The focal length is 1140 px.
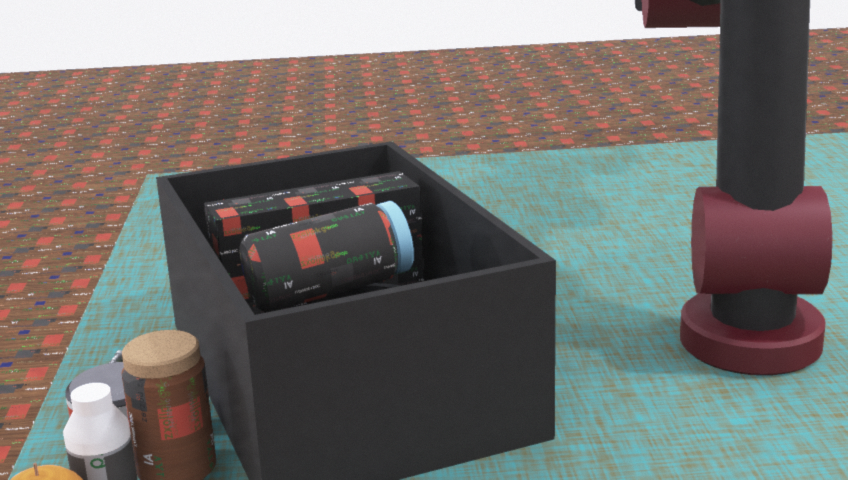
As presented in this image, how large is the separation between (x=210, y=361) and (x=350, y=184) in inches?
8.92

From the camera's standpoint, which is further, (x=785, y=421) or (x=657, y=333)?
(x=657, y=333)

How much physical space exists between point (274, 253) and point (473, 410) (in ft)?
0.700

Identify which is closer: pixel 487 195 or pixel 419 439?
pixel 419 439

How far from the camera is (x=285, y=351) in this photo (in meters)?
0.867

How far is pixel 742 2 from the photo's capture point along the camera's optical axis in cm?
104.9

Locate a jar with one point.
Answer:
(168,406)

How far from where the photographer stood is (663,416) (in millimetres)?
1026

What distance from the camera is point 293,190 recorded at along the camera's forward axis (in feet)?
3.696

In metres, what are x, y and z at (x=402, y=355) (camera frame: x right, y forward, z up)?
(-0.017, 0.909, -0.092)

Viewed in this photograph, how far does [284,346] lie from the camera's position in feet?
2.840

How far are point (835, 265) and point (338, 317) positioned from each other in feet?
2.312

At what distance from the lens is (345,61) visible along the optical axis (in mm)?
5296

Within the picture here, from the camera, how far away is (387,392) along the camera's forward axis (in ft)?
3.002

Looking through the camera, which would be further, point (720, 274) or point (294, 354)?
point (720, 274)

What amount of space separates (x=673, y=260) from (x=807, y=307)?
0.764ft

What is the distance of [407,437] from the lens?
0.937 metres

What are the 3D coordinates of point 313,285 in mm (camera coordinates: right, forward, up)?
(-95, 979, -39)
